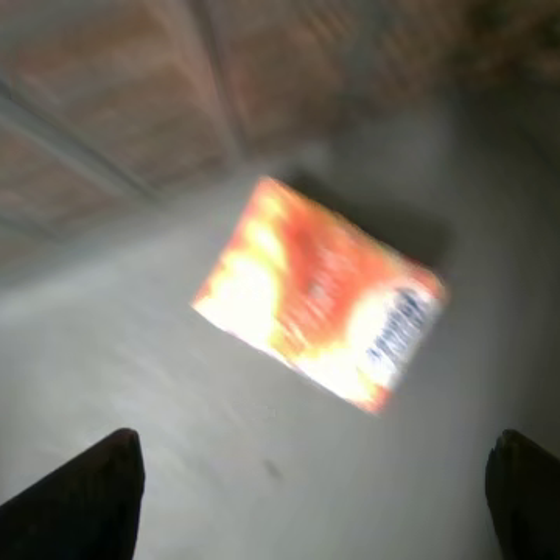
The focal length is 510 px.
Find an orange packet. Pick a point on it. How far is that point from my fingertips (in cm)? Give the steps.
Where the fingertips would meet: pixel (306, 459), depth ≈ 9.5 cm
Orange packet: pixel (313, 293), depth ≈ 18.0 cm
Forward = object depth - fingertip depth = 18.0 - 9.5 = 8.5 cm
Right of the fingertips ≈ 0.2 cm
Down from the fingertips ≈ -2.9 cm
Straight-line distance = sqrt(forward^2 + right^2 + down^2) = sqrt(8.5^2 + 0.2^2 + (-2.9)^2) = 9.0 cm
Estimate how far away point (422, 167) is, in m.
0.202
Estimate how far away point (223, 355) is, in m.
0.200
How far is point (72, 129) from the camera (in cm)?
14.0
